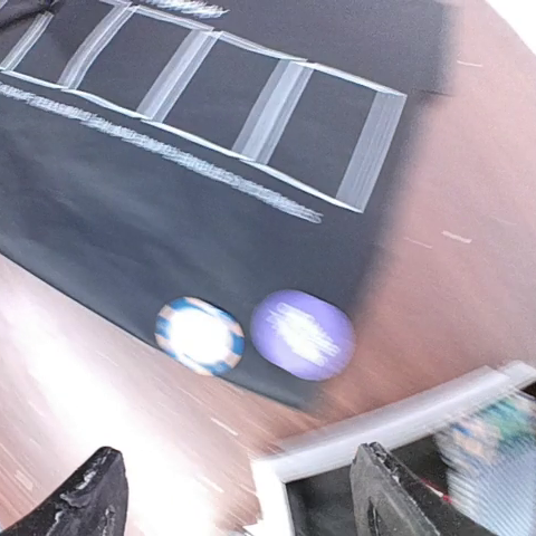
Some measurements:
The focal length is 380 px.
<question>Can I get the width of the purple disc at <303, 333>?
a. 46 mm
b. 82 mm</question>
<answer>a. 46 mm</answer>
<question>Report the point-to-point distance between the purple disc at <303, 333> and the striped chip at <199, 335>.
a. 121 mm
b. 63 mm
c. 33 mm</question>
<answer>b. 63 mm</answer>
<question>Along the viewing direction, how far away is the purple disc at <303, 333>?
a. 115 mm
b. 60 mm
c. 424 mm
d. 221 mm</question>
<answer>d. 221 mm</answer>
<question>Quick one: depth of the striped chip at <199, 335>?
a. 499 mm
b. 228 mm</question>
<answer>b. 228 mm</answer>
